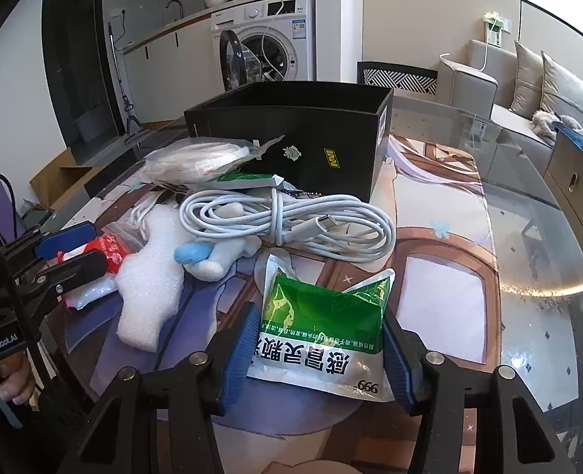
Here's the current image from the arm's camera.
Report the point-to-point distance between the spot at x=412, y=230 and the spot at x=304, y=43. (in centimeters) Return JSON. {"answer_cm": 126.0}
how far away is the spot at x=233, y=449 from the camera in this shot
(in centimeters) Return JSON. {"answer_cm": 8.4}
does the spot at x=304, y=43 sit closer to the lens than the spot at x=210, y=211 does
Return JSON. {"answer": false}
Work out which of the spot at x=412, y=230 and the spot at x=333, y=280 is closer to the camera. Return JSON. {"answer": "spot at x=333, y=280"}
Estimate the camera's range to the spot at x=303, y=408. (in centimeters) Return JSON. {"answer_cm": 9.7}
